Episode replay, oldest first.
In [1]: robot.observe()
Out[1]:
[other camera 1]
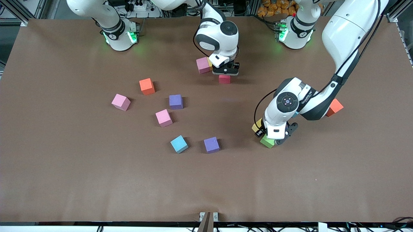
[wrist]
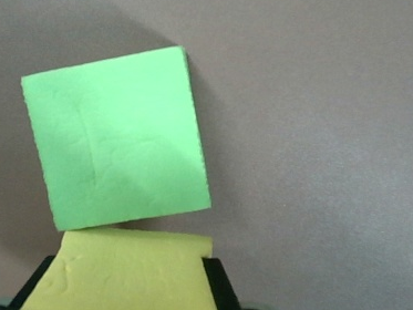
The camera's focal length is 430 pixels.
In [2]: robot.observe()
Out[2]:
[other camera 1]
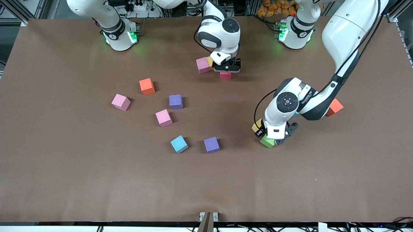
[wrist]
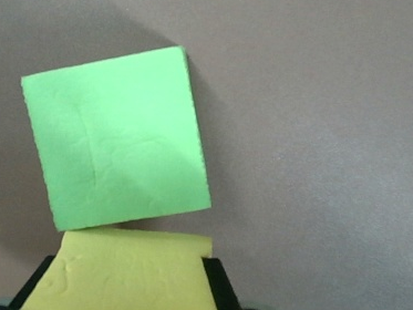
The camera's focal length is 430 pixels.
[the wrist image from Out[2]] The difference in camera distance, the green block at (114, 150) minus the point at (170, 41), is -5cm.
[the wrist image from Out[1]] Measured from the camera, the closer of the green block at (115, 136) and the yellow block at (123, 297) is the yellow block.
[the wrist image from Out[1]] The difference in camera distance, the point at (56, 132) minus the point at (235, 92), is -6cm.
